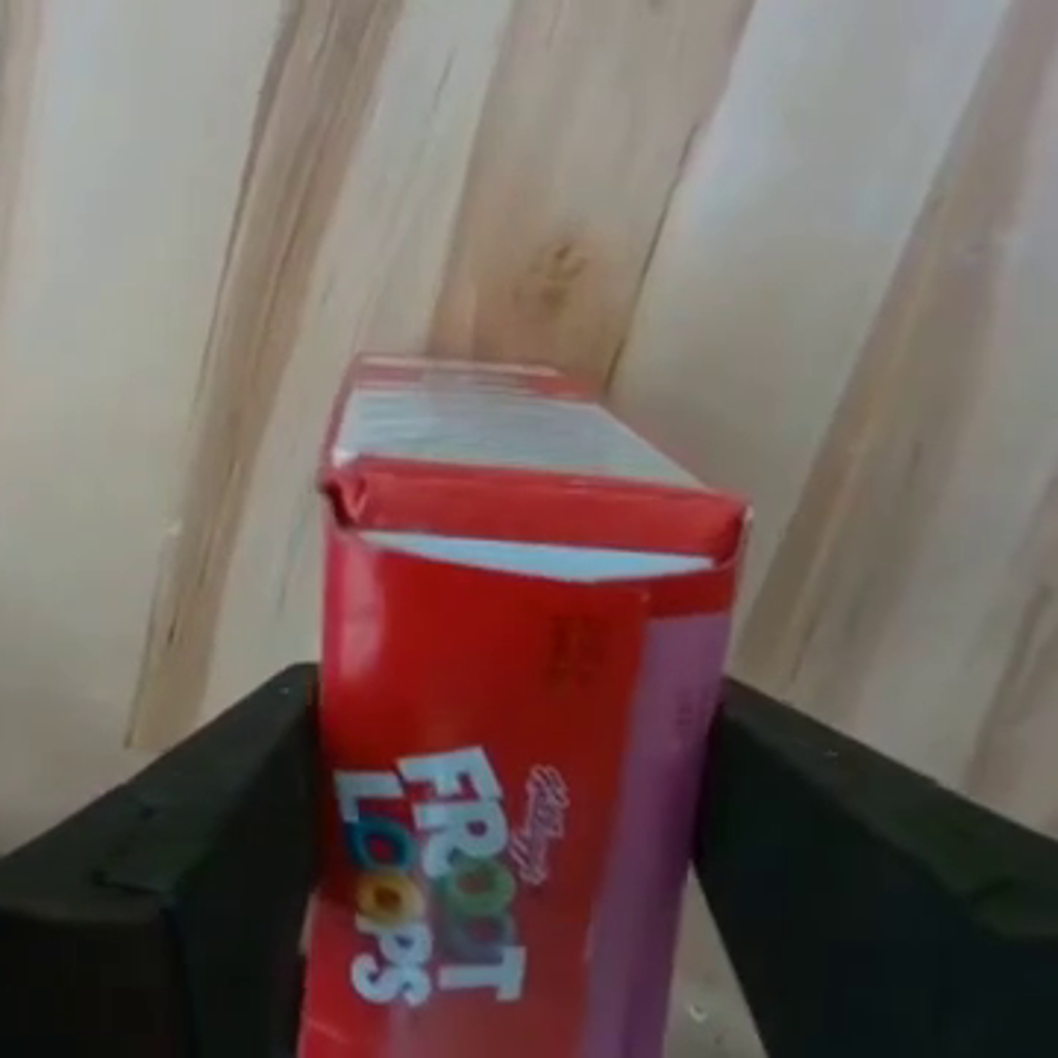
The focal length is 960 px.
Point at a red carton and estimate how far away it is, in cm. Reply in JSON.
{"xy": [533, 545], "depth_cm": 8.2}
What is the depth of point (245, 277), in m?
0.205
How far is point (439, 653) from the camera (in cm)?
8.3
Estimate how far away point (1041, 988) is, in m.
0.052
